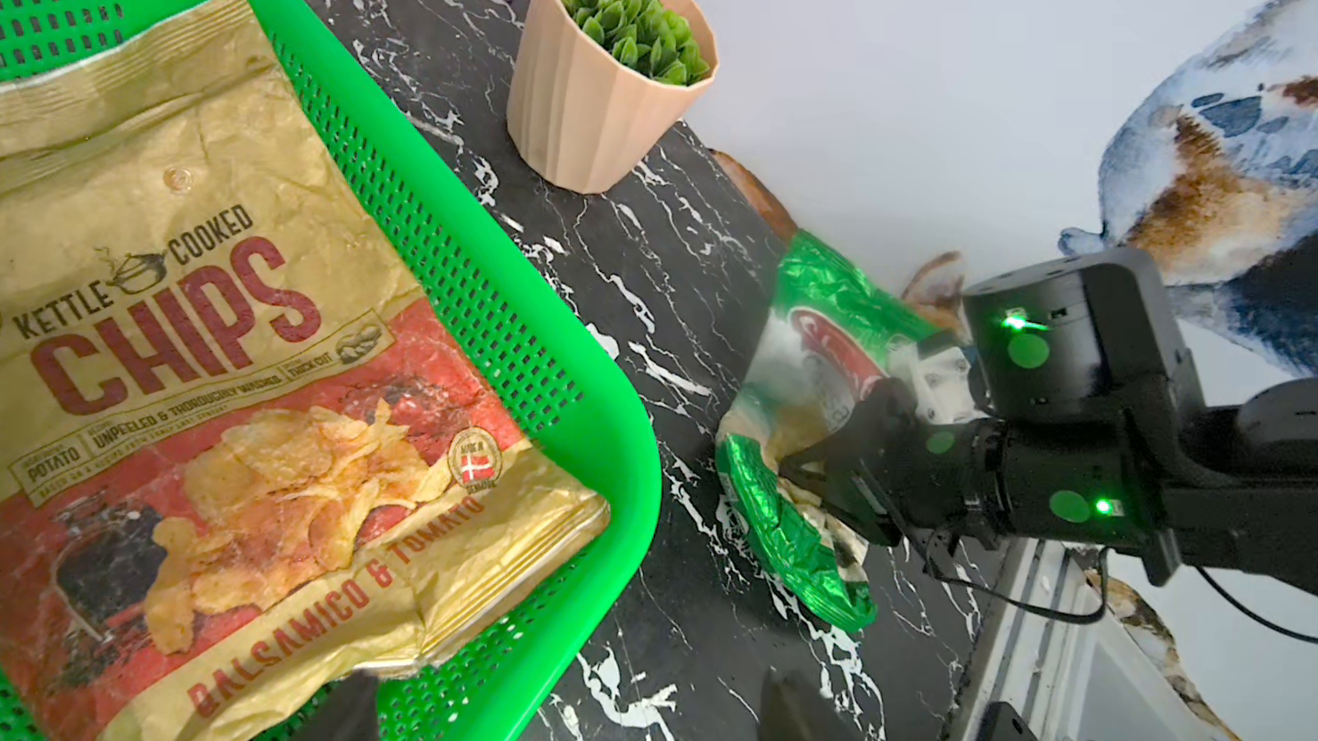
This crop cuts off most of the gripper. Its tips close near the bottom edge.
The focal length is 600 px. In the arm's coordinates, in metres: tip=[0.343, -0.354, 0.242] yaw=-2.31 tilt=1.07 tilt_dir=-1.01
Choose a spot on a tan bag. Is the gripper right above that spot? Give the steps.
Tan bag: pixel (226, 490)
Where the gripper would land: (357, 731)
Offset right in the image ≈ -0.072 m
Offset up in the image ≈ 0.075 m
Image right, in the arm's axes = (cos(yaw), sin(yaw)) = (cos(-2.31), sin(-2.31)) = (-0.674, -0.739)
Image up, in the arm's axes = (-sin(yaw), cos(yaw)) = (0.739, -0.674)
Move = offset right * image right + offset up * image up = -0.072 * (-0.674, -0.739) + 0.075 * (0.739, -0.674) = (0.104, 0.003) m
Goal = tip + move = (0.343, -0.354) + (0.104, 0.003) = (0.447, -0.351) m
Distance to move = sqrt(0.104^2 + 0.003^2) = 0.104 m
Lined up (within 0.02 m)? 0.104 >= 0.02, so no
